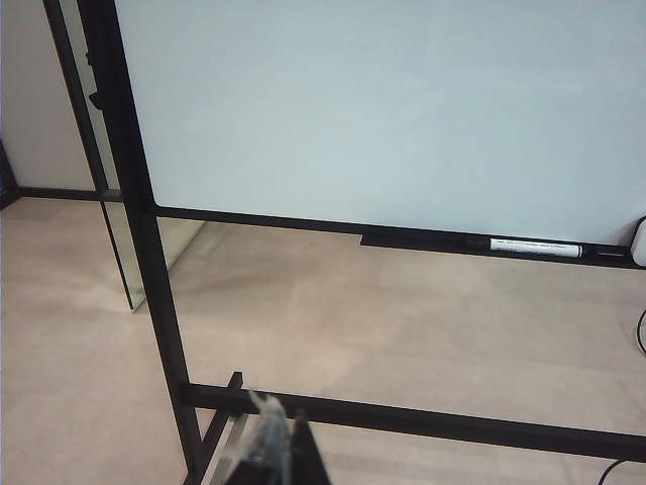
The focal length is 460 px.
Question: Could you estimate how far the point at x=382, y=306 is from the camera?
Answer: 157.4 cm

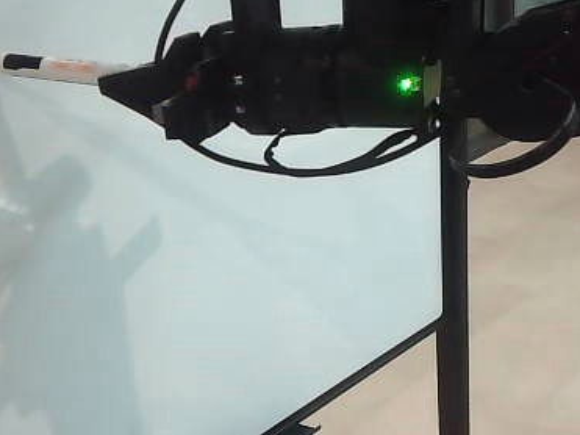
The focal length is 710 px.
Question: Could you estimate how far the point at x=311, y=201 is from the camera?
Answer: 73.7 cm

